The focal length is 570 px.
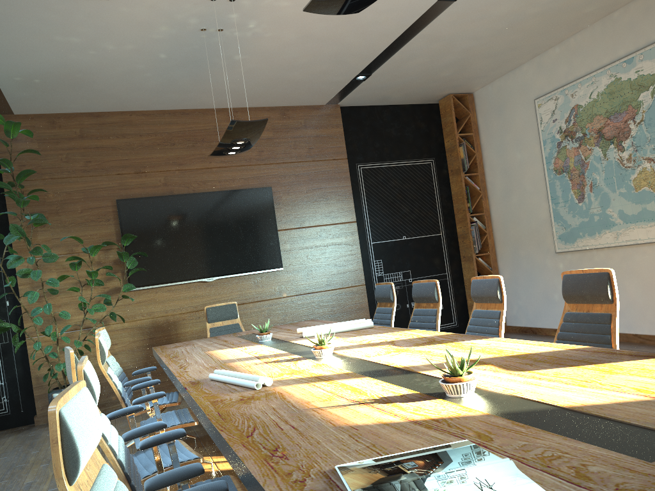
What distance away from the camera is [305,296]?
26.2ft

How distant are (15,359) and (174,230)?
95.6 inches

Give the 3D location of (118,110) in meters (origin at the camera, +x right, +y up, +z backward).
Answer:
(-2.66, 2.05, -7.20)

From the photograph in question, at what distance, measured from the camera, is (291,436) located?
1.92m

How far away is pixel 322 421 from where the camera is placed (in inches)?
80.8

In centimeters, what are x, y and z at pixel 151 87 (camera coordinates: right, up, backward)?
(-203, 213, -655)

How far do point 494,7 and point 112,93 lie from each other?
4301 millimetres

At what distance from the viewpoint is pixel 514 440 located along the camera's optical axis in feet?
5.17

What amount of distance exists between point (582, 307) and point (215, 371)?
7.38 feet

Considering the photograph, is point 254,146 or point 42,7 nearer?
point 42,7

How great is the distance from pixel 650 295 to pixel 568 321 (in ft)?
11.5

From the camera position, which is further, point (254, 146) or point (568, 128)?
point (254, 146)

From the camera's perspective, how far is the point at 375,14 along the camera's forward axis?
5.47 m

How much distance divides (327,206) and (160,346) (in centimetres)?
338

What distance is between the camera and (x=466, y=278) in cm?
876

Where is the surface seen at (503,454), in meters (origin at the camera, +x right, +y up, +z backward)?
(0.46, -0.48, -1.48)

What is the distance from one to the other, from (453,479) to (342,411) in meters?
0.90

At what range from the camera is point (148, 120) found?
24.1ft

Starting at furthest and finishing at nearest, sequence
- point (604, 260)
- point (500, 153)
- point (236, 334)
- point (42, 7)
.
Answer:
point (500, 153) → point (604, 260) → point (236, 334) → point (42, 7)

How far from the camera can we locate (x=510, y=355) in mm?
2782

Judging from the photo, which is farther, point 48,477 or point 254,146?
point 254,146

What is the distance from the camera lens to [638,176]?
6.24 metres

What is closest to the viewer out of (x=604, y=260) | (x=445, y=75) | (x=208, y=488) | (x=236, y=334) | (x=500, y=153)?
(x=208, y=488)
